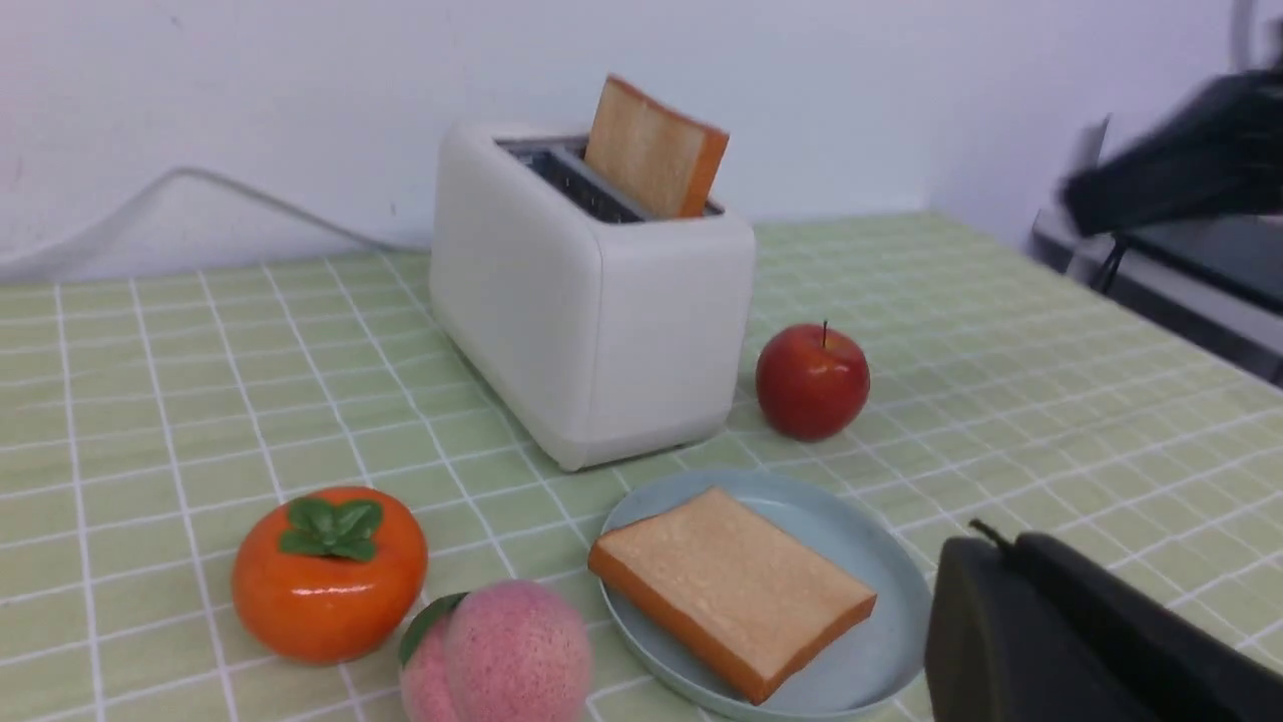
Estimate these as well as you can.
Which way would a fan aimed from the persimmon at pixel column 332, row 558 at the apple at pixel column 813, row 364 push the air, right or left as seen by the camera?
Right.
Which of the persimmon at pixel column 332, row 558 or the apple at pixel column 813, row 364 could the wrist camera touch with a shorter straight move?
The persimmon.
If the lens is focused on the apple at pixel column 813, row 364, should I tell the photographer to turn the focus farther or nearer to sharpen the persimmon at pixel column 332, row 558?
Nearer.
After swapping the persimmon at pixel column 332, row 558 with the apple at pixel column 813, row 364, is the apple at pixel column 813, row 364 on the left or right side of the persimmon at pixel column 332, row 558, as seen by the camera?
Left.
